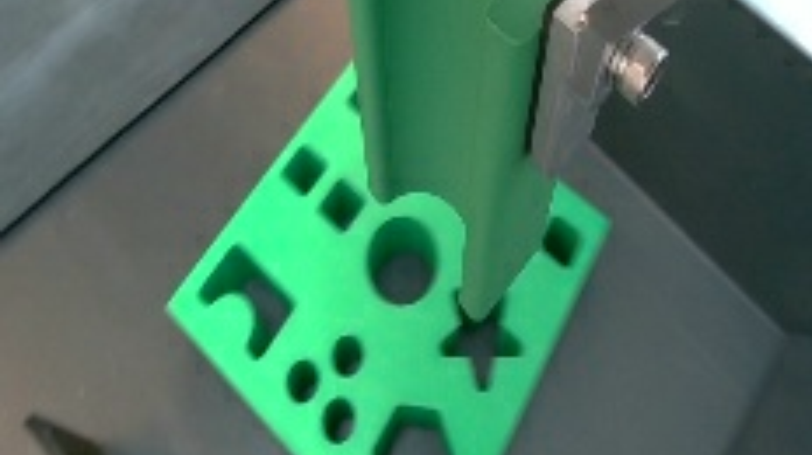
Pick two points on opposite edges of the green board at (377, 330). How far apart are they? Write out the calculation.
Real span ≈ 23.6 cm
Endpoints: (213, 244), (523, 407)
Span in the image = sqrt((523 - 213)^2 + (407 - 244)^2) = 350 px
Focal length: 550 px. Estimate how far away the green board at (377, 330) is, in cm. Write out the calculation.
Distance from the camera = focal length * real span / span in the image = 550 * 23.6 / 350 = 37.1 cm
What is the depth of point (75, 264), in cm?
44.3
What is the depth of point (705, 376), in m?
0.41
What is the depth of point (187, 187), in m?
0.47
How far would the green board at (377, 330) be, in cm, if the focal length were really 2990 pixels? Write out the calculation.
Distance from the camera = focal length * real span / span in the image = 2990 * 23.6 / 350 = 201.6 cm
